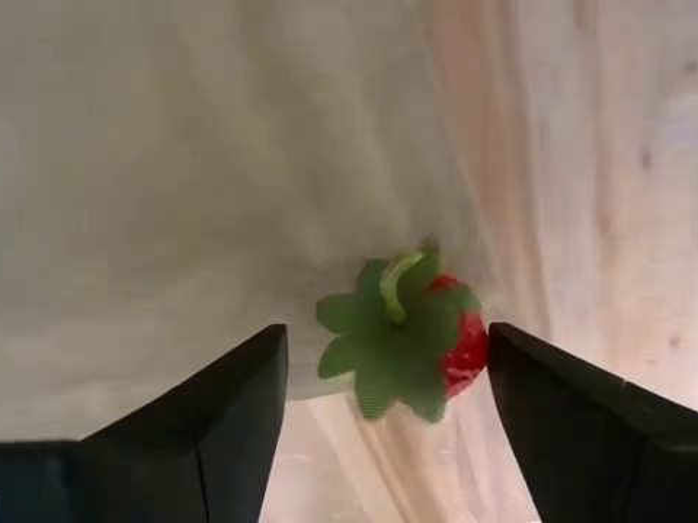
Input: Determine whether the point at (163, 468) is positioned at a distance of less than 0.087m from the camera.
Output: yes
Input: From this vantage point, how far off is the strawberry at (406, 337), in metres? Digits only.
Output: 0.107
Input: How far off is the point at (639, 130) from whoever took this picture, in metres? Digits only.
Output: 0.103
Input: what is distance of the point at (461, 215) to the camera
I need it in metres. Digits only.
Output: 0.116
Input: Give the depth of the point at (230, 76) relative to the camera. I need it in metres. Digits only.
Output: 0.101
